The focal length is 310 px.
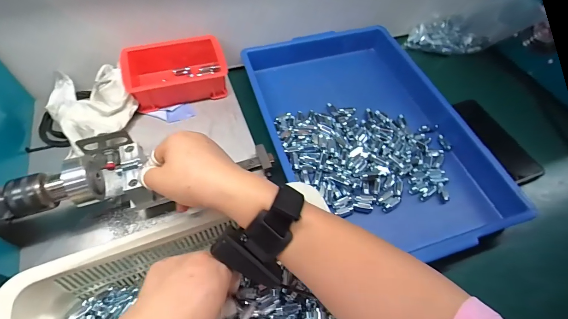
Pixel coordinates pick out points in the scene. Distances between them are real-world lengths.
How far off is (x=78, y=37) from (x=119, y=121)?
0.15m

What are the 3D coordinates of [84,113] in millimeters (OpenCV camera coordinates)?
(-291, -68, 450)

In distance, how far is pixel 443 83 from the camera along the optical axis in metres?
1.13

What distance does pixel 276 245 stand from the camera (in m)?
0.26

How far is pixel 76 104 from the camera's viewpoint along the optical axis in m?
0.46

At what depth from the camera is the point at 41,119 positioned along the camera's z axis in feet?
1.51

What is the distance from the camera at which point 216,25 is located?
0.53 m

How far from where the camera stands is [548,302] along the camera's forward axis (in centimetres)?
31.0

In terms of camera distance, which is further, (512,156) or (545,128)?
(545,128)

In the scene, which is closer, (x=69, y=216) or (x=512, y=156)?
(x=69, y=216)

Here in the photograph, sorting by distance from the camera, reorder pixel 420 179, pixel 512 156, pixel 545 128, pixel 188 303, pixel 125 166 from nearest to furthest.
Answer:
pixel 188 303 < pixel 125 166 < pixel 420 179 < pixel 512 156 < pixel 545 128

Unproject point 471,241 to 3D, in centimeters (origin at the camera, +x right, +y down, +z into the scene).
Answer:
(22.2, 9.7, 36.3)

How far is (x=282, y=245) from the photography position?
0.837 ft

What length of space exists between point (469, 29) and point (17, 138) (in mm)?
809

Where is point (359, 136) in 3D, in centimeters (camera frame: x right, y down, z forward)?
(12.0, -3.6, 49.0)

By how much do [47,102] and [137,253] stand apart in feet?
1.02

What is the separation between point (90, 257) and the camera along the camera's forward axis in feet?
1.00

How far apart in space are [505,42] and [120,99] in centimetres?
71.6

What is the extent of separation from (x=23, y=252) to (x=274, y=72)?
17.96 inches

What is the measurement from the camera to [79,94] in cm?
48.7

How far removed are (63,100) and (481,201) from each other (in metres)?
0.63

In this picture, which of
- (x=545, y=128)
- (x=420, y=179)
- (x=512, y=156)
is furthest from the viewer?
(x=545, y=128)

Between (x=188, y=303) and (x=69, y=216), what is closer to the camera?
(x=188, y=303)
